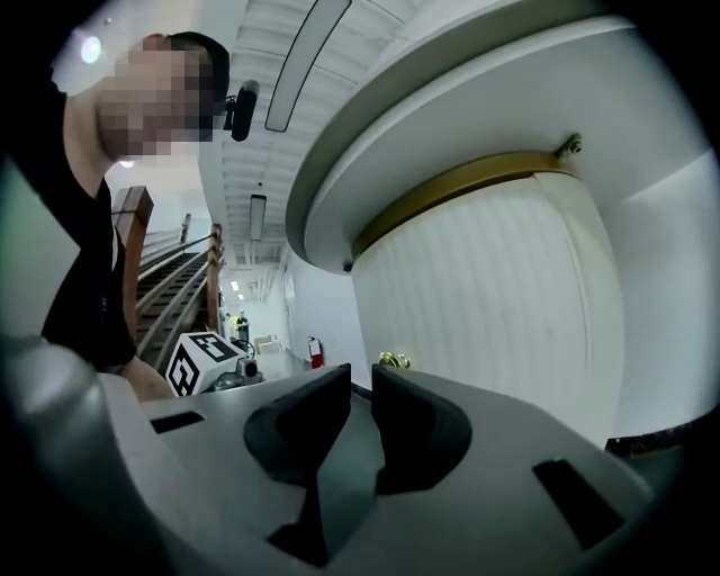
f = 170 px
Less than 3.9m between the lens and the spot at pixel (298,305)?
yes

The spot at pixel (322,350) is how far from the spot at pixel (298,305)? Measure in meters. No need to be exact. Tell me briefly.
Roughly 1.1m.

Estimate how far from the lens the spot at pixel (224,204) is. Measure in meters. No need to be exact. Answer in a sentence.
The spot at pixel (224,204) sits about 1.9m away.

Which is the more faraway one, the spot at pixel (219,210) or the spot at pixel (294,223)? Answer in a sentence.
The spot at pixel (219,210), it's more distant.

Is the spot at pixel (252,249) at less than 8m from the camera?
yes

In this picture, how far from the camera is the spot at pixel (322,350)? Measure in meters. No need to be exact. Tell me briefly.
Approximately 1.8m.

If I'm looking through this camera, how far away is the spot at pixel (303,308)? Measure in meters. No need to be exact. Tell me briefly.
Somewhere near 2.4m.

